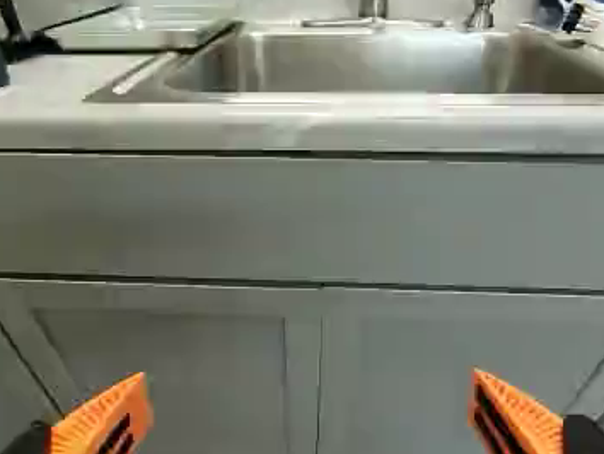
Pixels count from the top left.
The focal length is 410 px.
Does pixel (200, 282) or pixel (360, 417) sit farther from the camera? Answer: Pixel (360, 417).
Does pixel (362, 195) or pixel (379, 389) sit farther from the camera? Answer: Pixel (379, 389).
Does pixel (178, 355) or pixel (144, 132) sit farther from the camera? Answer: Pixel (178, 355).
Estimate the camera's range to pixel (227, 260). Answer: 46.3 centimeters.
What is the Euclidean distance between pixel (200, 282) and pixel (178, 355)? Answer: 12.8 centimeters.
